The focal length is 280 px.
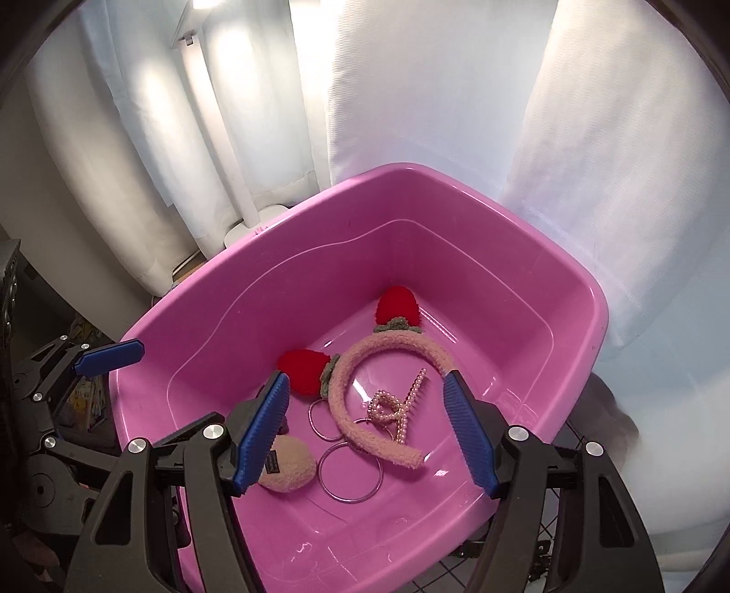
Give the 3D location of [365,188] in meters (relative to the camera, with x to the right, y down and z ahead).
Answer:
(-0.001, -0.119, 0.252)

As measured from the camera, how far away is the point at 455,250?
0.279m

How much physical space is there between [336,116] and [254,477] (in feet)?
0.806

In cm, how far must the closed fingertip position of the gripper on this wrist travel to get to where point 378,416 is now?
17.0

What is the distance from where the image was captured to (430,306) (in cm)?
37.2

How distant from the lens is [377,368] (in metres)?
0.342

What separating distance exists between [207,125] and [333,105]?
0.261 meters

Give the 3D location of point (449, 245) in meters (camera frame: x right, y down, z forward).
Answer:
(0.087, -0.070, 0.281)

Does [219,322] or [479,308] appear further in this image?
[479,308]

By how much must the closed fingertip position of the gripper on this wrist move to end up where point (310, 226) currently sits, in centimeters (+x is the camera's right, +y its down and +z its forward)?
(-5.2, -11.4, 11.5)

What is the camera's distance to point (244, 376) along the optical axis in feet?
0.990

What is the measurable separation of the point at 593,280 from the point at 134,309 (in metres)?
0.746

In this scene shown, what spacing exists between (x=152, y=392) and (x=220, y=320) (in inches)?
3.88

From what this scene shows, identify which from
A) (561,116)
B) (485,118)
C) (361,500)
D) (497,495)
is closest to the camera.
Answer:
(497,495)

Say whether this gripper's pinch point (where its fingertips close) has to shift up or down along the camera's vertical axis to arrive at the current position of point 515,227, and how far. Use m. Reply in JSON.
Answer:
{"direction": "up", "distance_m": 0.107}

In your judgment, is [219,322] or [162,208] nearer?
[219,322]

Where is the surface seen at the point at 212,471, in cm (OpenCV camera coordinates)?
(-4.1, 4.2, 5.7)

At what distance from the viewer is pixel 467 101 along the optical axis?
18.6 centimetres

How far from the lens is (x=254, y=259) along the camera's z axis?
226 mm

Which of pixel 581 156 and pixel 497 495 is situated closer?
pixel 497 495

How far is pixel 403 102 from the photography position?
19.4 cm

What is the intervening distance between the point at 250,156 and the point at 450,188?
1.110 ft

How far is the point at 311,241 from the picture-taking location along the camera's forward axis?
257mm

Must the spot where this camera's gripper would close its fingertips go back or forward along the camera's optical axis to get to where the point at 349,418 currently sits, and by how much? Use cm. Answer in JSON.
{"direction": "forward", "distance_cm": 14.9}

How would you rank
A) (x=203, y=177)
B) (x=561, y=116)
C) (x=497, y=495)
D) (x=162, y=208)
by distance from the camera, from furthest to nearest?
(x=162, y=208), (x=203, y=177), (x=561, y=116), (x=497, y=495)

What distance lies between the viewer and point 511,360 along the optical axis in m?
0.289

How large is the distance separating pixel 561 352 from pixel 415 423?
183mm
